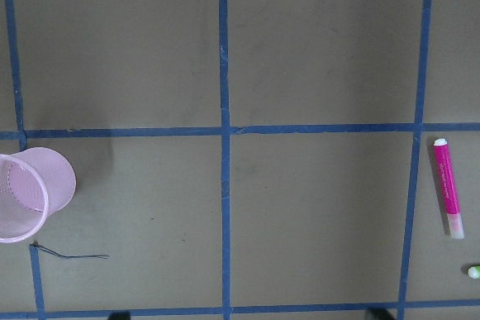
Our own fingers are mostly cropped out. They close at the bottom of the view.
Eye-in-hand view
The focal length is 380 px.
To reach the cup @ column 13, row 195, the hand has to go left.
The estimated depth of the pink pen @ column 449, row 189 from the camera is 483 mm.
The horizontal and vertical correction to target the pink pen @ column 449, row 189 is 279 mm to the right and 10 mm up.
